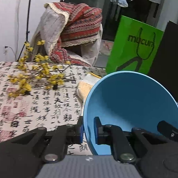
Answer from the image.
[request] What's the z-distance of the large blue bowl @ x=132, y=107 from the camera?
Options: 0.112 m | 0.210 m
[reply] 0.210 m
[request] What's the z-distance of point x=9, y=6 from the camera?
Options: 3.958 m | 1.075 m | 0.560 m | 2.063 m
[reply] 1.075 m
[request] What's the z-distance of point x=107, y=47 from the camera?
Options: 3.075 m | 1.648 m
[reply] 3.075 m
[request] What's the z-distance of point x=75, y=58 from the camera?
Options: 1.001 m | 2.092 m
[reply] 1.001 m
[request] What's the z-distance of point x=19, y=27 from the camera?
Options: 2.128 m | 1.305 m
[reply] 1.305 m
